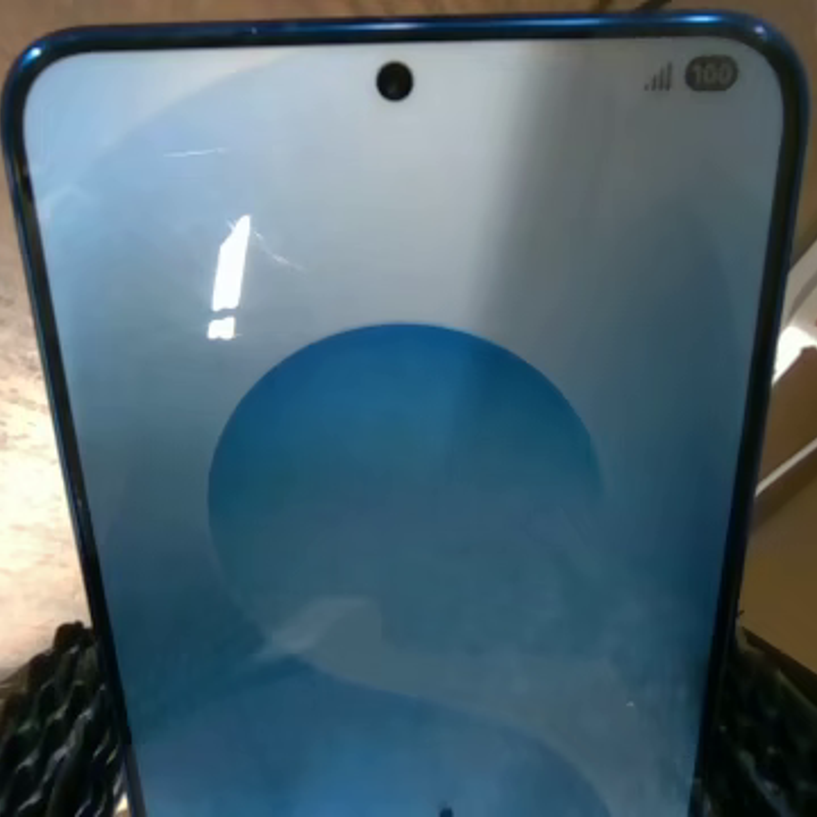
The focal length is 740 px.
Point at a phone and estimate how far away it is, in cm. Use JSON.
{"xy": [405, 237], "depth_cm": 7.4}
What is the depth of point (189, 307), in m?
0.077
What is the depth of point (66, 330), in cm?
7.8
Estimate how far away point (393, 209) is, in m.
0.074
